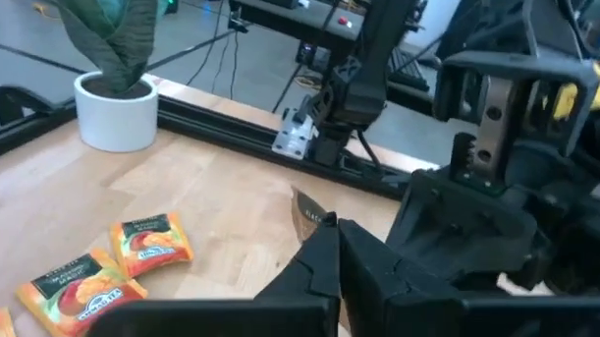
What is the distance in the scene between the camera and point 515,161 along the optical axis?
16.3 cm

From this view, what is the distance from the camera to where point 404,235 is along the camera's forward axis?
153mm

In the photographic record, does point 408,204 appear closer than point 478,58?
No

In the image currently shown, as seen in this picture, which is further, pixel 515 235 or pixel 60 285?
pixel 60 285

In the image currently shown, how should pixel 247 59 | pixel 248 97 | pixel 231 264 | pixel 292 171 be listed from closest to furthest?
pixel 231 264 → pixel 292 171 → pixel 248 97 → pixel 247 59

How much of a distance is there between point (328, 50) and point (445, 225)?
0.861 metres

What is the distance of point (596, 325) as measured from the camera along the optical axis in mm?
35

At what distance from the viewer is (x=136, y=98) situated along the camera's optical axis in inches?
16.63

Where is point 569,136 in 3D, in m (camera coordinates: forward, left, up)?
(0.114, -0.099, 0.012)

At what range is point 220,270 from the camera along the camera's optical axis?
0.309 metres

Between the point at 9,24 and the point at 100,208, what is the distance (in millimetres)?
3537

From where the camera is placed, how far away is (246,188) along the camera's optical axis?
1.400 feet

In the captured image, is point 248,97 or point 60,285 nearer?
point 60,285

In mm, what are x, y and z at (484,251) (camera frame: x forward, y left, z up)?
(135, -80, -36)

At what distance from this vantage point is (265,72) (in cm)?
335.8

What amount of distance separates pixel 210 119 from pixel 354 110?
9.32 inches

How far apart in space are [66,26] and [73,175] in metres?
0.160

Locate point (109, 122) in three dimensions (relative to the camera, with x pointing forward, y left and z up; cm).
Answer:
(39.0, 23.3, 5.6)

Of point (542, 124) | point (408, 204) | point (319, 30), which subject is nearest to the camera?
point (542, 124)

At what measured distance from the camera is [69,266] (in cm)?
26.9

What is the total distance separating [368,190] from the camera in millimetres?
496

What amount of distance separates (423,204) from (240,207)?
0.890 feet

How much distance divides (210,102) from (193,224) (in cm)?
31.4
